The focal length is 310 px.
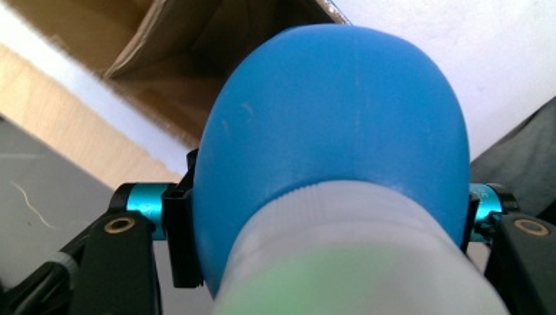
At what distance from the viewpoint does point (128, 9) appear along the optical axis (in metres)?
0.255

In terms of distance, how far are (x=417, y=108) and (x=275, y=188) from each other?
0.045 m

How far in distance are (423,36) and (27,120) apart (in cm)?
44.0

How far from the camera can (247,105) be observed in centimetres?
8.8

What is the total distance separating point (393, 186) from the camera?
80 millimetres

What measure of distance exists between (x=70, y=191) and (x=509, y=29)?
4.823 feet

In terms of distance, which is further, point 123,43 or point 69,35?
point 123,43

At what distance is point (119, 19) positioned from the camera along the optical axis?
22.6 centimetres

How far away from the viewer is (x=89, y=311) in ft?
0.196

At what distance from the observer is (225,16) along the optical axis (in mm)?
286

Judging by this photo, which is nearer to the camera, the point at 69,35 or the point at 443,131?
the point at 443,131

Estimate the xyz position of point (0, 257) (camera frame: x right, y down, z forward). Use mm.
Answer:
(-1283, 461, 1425)

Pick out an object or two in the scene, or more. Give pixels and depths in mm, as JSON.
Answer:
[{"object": "blue bottle", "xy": [333, 123], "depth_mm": 82}]

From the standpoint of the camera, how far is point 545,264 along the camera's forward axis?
0.071 metres

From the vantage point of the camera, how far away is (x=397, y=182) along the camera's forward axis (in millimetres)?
80

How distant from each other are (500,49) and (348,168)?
302 millimetres

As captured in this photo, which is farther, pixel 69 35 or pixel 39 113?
pixel 39 113

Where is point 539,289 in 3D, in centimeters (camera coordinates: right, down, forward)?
(5.4, 2.8, 6.4)
